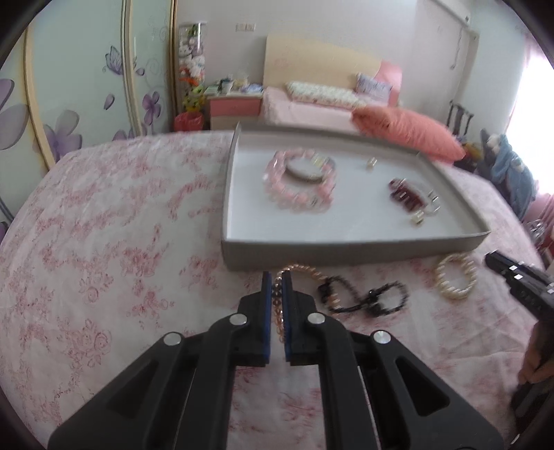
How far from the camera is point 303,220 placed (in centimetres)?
19.9

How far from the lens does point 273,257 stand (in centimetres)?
14.5

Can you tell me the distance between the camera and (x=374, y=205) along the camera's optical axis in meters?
0.229

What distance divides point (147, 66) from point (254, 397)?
6.008 feet

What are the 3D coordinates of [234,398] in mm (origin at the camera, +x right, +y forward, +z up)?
(-25, 95, -104)

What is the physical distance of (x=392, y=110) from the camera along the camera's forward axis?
41.75 inches

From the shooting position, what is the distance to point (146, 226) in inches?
6.91

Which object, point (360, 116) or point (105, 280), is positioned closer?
point (105, 280)

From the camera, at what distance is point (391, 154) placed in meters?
0.316

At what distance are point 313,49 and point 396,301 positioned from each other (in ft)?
7.227

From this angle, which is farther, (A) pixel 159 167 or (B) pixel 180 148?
(B) pixel 180 148

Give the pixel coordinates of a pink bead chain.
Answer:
(278, 311)

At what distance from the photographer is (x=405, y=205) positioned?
0.766ft

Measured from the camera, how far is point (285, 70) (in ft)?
5.330

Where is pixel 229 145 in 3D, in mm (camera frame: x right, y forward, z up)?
(-68, 291, 117)

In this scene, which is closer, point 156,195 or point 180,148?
point 156,195

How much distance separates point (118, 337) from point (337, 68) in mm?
2345

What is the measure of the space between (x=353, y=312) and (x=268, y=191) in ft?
0.473
